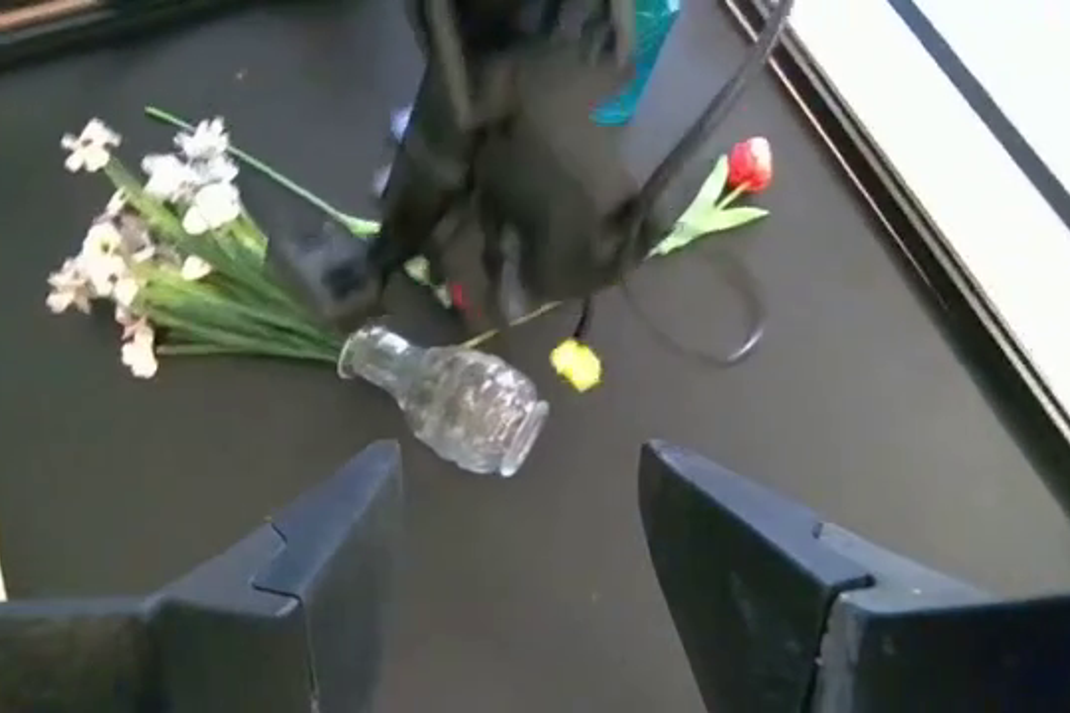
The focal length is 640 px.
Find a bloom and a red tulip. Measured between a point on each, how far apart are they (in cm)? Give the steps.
Bloom: pixel (90, 145), depth ≈ 51.1 cm
Red tulip: pixel (749, 175), depth ≈ 51.9 cm
Difference across the image ≈ 53.2 cm
Depth difference = 51.9 - 51.1 = 0.8 cm
Distance = √(difference across the image² + depth difference²) = √(53.2² + 0.8²) = 53.2 cm
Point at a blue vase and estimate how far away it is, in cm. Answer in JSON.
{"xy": [652, 36], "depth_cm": 46.4}
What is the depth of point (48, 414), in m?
0.441
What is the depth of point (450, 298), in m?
0.481
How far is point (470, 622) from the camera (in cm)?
41.5
